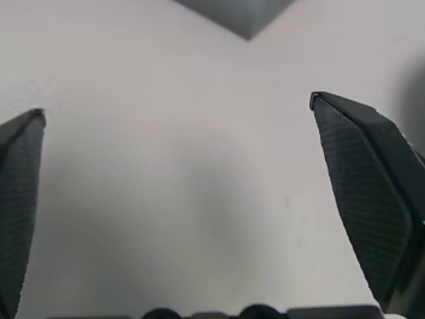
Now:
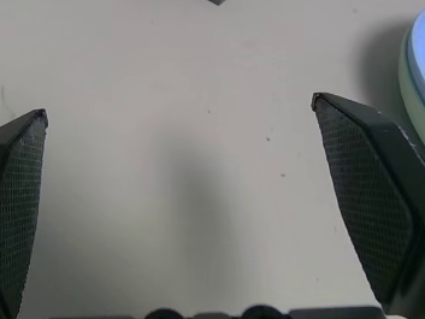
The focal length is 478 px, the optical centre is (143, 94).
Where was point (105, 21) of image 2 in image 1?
[131, 63]
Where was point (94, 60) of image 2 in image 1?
[116, 105]
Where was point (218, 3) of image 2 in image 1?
[248, 38]
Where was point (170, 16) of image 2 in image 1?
[197, 54]
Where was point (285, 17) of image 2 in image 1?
[321, 50]
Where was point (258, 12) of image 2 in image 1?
[291, 46]
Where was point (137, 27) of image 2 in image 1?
[163, 68]
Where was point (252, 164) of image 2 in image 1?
[269, 216]
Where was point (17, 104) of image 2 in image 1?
hidden
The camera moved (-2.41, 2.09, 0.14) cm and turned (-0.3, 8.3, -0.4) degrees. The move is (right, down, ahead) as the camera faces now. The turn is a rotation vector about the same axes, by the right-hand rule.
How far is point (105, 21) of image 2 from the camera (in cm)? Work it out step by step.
Same point in image 1: (131, 63)
Lens distortion: small
With the camera's turn undone = (131, 63) rotated by (0.3, -8.3, 0.4) degrees = (61, 60)
Disparity in x = 61 − 105 = -44 px
Pixels from centre = 61 − 143 = -82 px
Depth = (focal length × move right − pixels from centre × move ahead) / disparity = (478 × (-2.41) − (-82) × 0.14) / (-44) = (-1151.98 − (-11.48)) / (-44) = -1140.5 / (-44) = 25.9 cm
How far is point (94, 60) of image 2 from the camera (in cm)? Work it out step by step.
Same point in image 1: (116, 105)
Lens distortion: small
With the camera's turn undone = (116, 105) rotated by (0.3, -8.3, 0.4) degrees = (45, 102)
Disparity in x = 45 − 94 = -49 px
Pixels from centre = 45 − 143 = -98 px
Depth = (focal length × move right − pixels from centre × move ahead) / disparity = (478 × (-2.41) − (-98) × 0.14) / (-49) = (-1151.98 − (-13.72)) / (-49) = -1138.26 / (-49) = 23.2 cm
